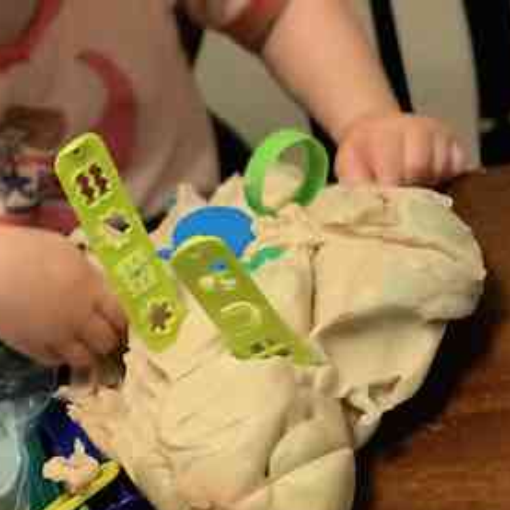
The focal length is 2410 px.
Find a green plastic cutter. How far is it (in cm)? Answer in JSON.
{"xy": [120, 240], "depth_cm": 100.0}
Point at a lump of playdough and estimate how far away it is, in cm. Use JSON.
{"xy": [282, 411], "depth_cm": 95.6}
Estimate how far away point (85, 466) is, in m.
1.024
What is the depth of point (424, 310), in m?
1.001
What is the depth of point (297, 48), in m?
1.222
